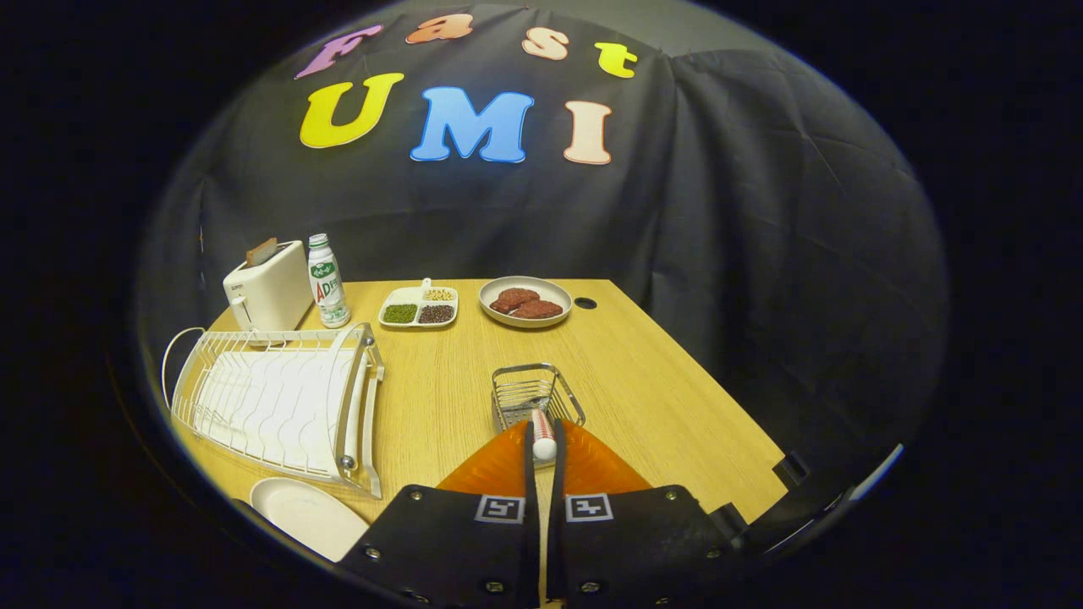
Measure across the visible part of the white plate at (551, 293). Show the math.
True size ≈ 18.6 cm
Opposite edges: (480, 301), (571, 301)
Apparent size = 571 - 480 = 91 px
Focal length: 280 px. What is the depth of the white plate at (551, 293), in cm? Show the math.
Depth = focal length · true size / apparent size = 280 · 18.6 / 91 = 57.2 cm
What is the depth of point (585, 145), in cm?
76.1
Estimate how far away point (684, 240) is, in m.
0.89
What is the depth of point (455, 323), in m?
0.49
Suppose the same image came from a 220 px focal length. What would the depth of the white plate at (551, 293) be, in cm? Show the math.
Depth = focal length · true size / apparent size = 220 · 18.6 / 91 = 45.0 cm
